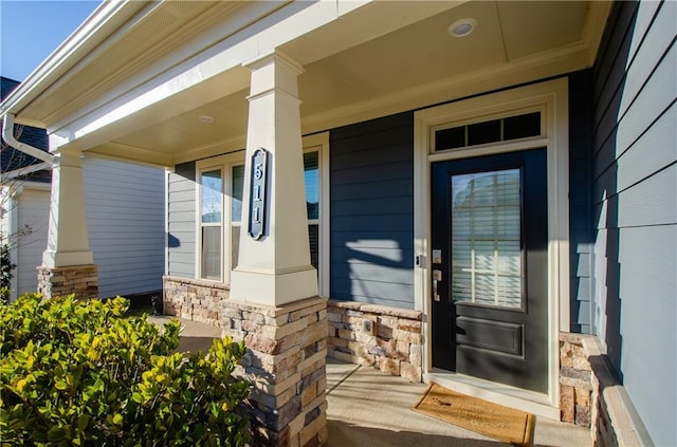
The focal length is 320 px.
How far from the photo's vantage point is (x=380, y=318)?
3125 mm

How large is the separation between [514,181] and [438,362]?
1.74 meters

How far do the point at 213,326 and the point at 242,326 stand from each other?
10.5 feet

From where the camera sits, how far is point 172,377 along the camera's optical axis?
1.51 m

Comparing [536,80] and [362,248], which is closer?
[536,80]

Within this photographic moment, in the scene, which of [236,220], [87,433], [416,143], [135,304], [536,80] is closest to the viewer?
[87,433]

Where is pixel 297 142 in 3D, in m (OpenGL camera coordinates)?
(-0.27, 0.54, -2.09)

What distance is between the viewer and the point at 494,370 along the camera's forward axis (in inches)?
105

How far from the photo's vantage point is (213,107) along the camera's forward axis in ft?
11.2

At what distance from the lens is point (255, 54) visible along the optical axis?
2.03 m

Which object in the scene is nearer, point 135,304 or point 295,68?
point 295,68

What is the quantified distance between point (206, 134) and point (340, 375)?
349 centimetres

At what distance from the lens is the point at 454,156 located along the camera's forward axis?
284 cm

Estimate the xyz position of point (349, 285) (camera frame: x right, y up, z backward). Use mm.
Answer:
(119, -671, -3410)

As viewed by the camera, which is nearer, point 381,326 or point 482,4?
point 482,4

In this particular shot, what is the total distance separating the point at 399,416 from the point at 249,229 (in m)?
1.80

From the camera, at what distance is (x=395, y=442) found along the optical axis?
2152 mm

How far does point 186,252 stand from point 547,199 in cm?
505

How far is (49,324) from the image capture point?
2.11m

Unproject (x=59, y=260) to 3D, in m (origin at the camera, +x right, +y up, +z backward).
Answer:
(-3.57, -0.47, -4.07)

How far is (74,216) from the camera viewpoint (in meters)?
4.22

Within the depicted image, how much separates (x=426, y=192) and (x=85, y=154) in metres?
4.69

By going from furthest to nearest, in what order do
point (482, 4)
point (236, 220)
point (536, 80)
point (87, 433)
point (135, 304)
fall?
point (135, 304) > point (236, 220) > point (536, 80) > point (482, 4) > point (87, 433)
